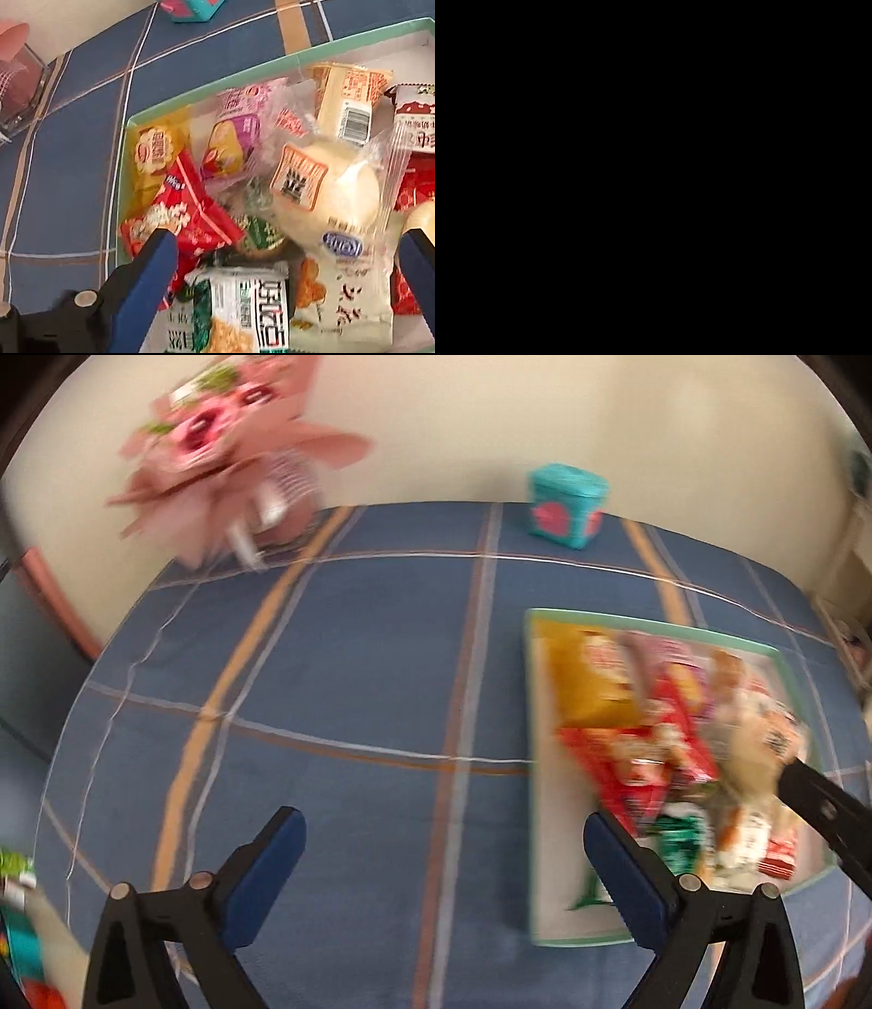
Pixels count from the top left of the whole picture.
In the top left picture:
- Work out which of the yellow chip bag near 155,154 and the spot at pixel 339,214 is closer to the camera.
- the spot at pixel 339,214
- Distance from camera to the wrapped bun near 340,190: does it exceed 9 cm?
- yes
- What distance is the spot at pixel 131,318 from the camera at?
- roughly 8.0 cm
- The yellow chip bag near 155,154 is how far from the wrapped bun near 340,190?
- roughly 14.5 cm
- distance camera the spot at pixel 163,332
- roughly 22.8 cm
